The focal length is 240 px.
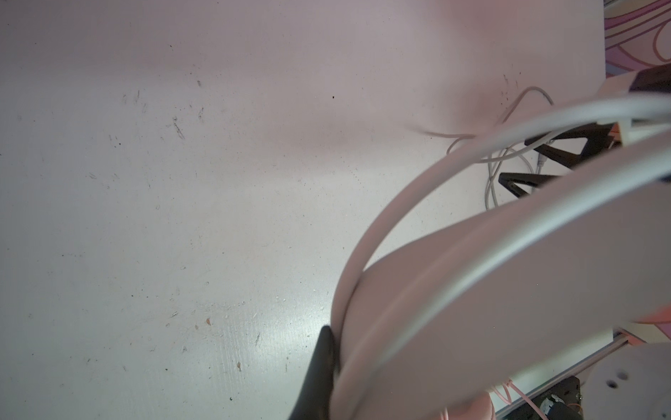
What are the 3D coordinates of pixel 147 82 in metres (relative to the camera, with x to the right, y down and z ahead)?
(-0.191, -0.121, 0.242)

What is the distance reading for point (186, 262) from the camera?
0.861 ft

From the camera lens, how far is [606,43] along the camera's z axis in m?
0.521

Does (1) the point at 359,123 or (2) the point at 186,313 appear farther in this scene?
(1) the point at 359,123

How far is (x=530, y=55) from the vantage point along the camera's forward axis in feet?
1.380

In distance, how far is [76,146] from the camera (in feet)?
0.746

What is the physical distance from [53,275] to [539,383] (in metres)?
0.760

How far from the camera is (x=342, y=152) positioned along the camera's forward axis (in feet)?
1.032

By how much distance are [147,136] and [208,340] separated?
215mm

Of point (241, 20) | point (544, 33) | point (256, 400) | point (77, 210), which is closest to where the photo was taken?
point (77, 210)

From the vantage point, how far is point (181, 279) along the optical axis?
0.262 m

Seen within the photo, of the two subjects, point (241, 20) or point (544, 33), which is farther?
point (544, 33)

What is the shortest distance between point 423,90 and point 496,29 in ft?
0.611

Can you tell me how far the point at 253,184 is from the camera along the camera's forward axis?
0.921ft

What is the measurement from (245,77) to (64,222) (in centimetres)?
22.0

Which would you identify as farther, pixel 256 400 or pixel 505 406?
pixel 505 406

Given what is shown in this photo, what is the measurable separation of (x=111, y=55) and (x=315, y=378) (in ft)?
1.069

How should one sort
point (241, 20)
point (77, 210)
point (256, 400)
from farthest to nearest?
point (256, 400), point (241, 20), point (77, 210)

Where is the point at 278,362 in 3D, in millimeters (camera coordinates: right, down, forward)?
(-71, 177, 302)

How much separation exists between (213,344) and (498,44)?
1.935 ft

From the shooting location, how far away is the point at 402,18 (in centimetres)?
33.3

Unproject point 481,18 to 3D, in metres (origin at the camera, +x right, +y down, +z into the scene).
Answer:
(0.236, -0.289, 0.379)

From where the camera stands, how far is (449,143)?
372mm
